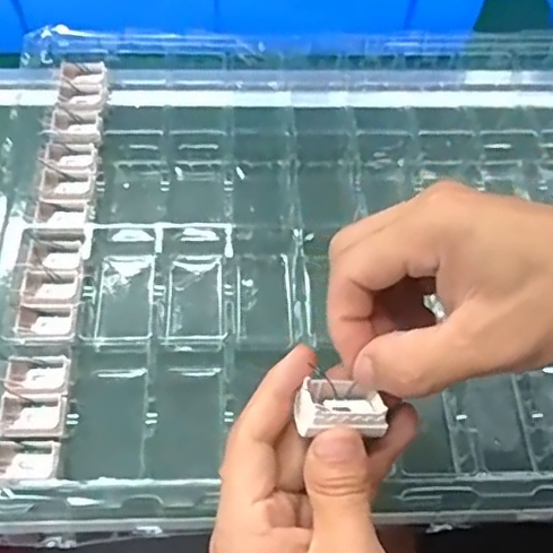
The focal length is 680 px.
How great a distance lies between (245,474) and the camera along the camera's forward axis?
0.256 metres

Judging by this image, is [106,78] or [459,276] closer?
[459,276]

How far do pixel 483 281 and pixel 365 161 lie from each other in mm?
245

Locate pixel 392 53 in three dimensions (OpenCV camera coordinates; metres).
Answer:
(0.088, -0.168, 0.522)

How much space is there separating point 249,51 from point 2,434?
33.0cm

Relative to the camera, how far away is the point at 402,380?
0.253 metres

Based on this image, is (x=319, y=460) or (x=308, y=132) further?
(x=308, y=132)

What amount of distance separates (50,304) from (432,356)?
0.236 metres

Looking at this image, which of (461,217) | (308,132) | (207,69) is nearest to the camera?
(461,217)

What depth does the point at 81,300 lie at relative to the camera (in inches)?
15.65

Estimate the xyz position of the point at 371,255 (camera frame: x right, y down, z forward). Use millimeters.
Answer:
(36, -8, 259)

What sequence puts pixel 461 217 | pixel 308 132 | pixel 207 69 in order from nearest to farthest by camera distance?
1. pixel 461 217
2. pixel 308 132
3. pixel 207 69

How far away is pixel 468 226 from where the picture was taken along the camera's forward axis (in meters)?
0.248

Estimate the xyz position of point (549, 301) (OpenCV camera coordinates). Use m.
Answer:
(0.095, 0.009, 0.238)

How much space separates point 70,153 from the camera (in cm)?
45.9

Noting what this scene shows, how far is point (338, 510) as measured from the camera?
248 millimetres

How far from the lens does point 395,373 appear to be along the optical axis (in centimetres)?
25.5

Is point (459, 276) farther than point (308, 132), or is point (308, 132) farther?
point (308, 132)

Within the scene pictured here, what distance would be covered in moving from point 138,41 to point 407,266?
0.343 m

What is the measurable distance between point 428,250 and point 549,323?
0.049 metres

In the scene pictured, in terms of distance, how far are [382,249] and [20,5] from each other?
1.289 ft

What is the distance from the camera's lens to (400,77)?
0.526m

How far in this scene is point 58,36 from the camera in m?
0.503
